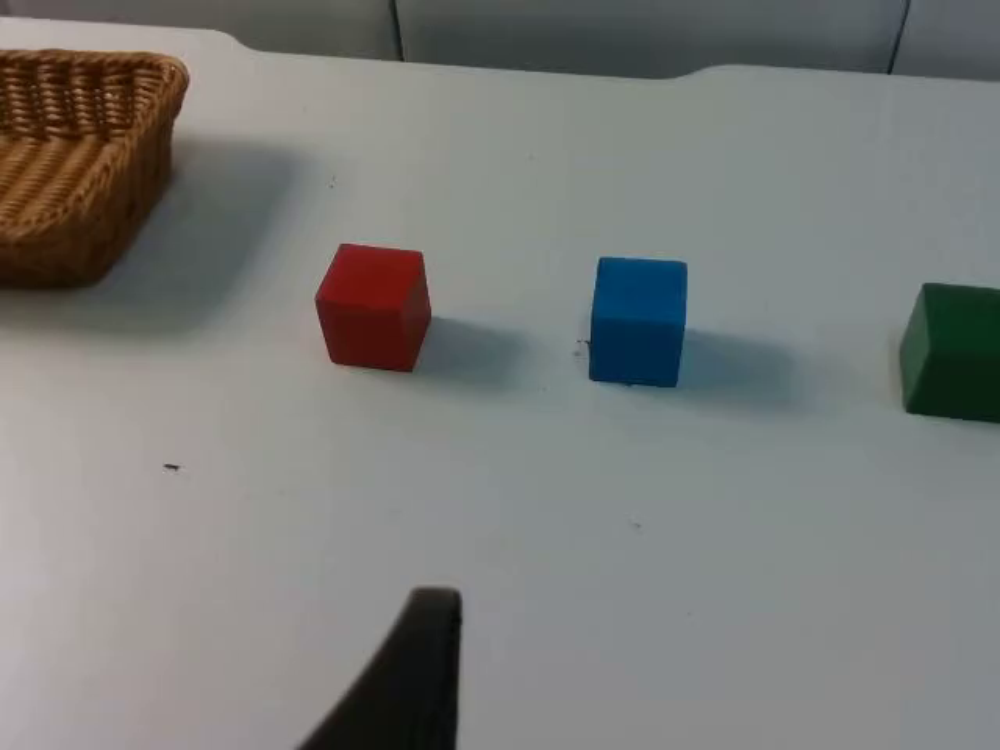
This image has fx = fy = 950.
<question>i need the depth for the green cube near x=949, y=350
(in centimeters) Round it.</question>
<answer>The green cube near x=949, y=350 sits about 47 cm away.</answer>
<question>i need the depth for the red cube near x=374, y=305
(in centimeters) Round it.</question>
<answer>The red cube near x=374, y=305 sits about 51 cm away.</answer>
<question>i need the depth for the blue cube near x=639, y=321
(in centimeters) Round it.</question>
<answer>The blue cube near x=639, y=321 sits about 49 cm away.</answer>
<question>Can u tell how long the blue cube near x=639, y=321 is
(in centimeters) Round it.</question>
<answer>About 7 cm.</answer>
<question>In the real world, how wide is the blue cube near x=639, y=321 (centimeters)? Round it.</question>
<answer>Just about 5 cm.</answer>
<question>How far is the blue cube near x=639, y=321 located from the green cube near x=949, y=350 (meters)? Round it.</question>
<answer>Just about 0.15 m.</answer>
